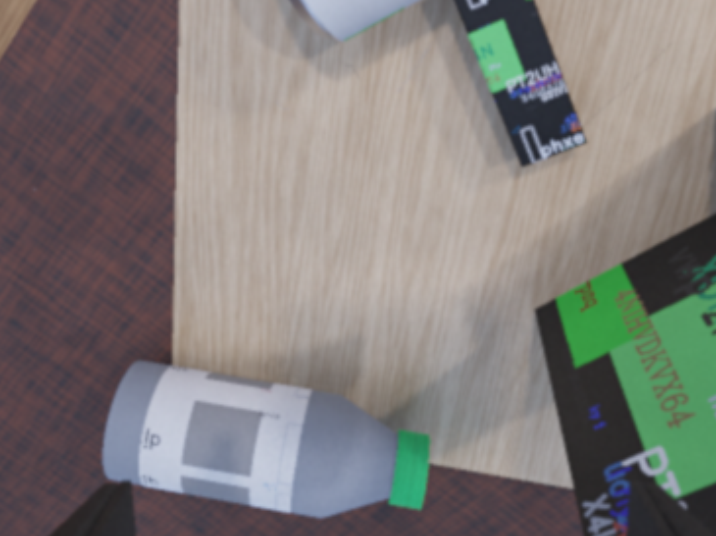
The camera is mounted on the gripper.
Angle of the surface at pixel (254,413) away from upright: 22 degrees
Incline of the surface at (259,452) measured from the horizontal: 34 degrees
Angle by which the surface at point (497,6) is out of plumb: 90 degrees
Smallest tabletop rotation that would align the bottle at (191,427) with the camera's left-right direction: 7 degrees
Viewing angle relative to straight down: 28 degrees
